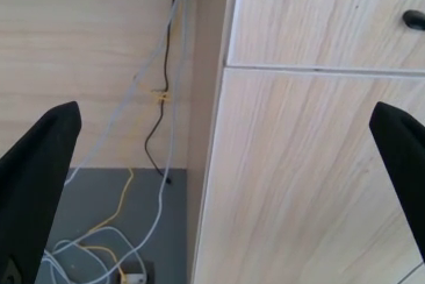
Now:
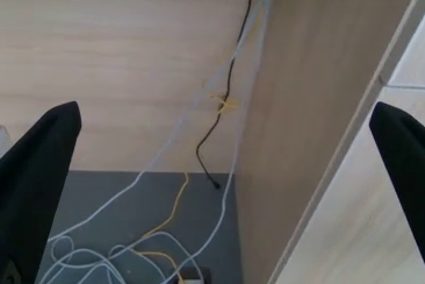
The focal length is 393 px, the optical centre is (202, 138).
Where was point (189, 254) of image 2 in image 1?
[133, 247]
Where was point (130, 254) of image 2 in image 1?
[75, 249]
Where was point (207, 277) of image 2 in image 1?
[150, 271]
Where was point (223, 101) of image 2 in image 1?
[164, 94]
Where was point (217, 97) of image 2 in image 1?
[157, 90]
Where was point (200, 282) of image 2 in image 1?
[142, 275]
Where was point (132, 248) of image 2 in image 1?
[78, 243]
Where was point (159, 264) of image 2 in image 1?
[102, 259]
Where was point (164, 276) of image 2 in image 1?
[106, 270]
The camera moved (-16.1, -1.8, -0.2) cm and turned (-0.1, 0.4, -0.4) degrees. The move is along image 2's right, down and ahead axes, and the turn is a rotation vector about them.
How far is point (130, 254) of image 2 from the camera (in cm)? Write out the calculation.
In image 1: (75, 249)
Lens distortion: small
Corrected for the turn = (75, 249) rotated by (0.1, -0.4, 0.4) degrees = (71, 248)
Shift in x = 71 - 130 = -59 px
Pixels from centre = 71 - 202 = -131 px
Depth = (focal length * move right - pixels from centre * move ahead) / shift = (393 * (-16.1) - (-131) * (-0.2)) / (-59) = (-6327.3 - 26.2) / (-59) = -6353.5 / (-59) = 107.7 cm
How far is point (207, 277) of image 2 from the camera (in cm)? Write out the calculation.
In image 1: (150, 271)
Lens distortion: small
Corrected for the turn = (150, 271) rotated by (0.1, -0.4, 0.4) degrees = (146, 270)
Shift in x = 146 - 207 = -61 px
Pixels from centre = 146 - 202 = -56 px
Depth = (focal length * move right - pixels from centre * move ahead) / shift = (393 * (-16.1) - (-56) * (-0.2)) / (-61) = (-6327.3 - 11.2) / (-61) = -6338.5 / (-61) = 103.9 cm
